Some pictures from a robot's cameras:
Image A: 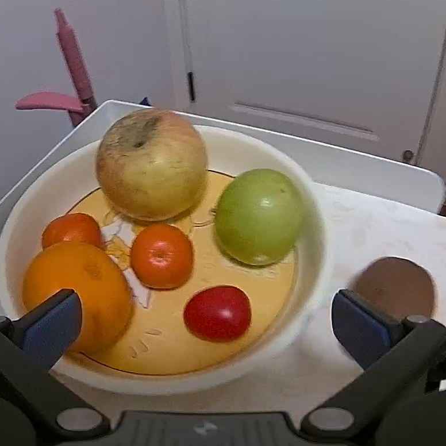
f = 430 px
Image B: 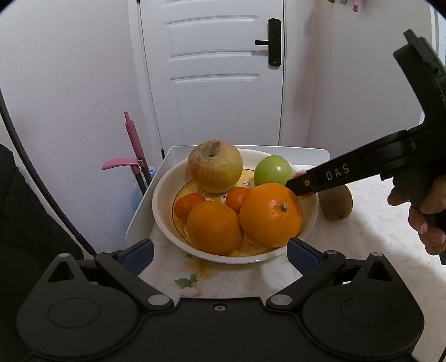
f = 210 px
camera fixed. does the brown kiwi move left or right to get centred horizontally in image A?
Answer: left
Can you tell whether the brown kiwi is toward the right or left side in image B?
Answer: right
